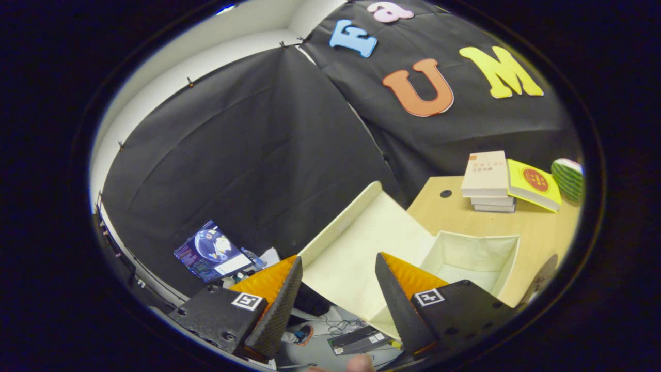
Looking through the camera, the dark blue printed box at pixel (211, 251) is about 59 cm away.
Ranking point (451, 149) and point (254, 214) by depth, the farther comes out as point (254, 214).
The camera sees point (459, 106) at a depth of 49 cm.
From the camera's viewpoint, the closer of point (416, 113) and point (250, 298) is point (250, 298).
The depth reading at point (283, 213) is 91 cm.
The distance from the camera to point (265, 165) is 82 cm.
